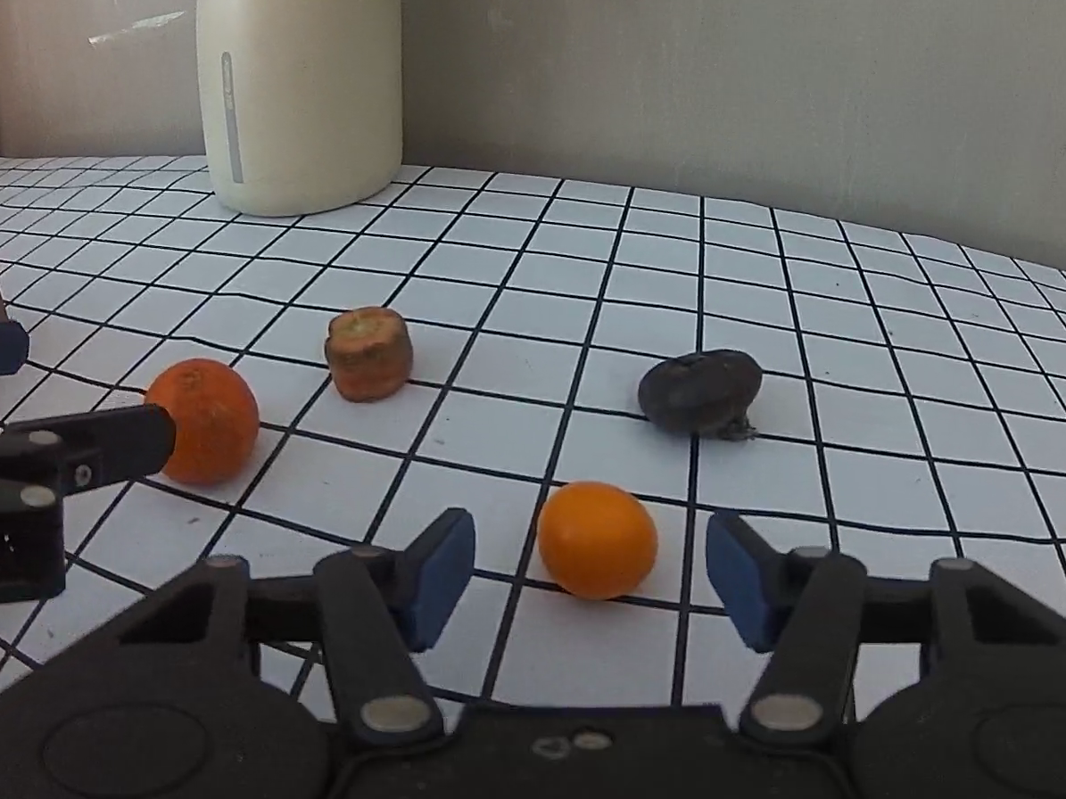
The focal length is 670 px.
<question>From end to end, how long is the dark wrinkled fruit?
[1] 1.5 centimetres
[2] 2.0 centimetres
[3] 2.9 centimetres
[4] 4.0 centimetres</question>
<answer>[4]</answer>
<question>How far off is the dark wrinkled fruit from whoever took this picture?
[1] 22.0 centimetres
[2] 10.3 centimetres</question>
<answer>[1]</answer>
<question>Tell me the width of the dark wrinkled fruit in the real world.
[1] 2.8 centimetres
[2] 5.5 centimetres
[3] 0.7 centimetres
[4] 1.4 centimetres</question>
<answer>[1]</answer>
